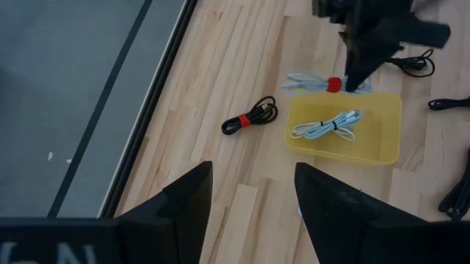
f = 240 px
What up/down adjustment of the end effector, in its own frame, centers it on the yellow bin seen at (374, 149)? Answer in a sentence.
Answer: The gripper should go 13.0 cm down.
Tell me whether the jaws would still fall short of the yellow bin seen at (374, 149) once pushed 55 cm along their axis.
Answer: No.
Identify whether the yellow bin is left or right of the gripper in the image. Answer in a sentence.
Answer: The yellow bin lies to the gripper's right.
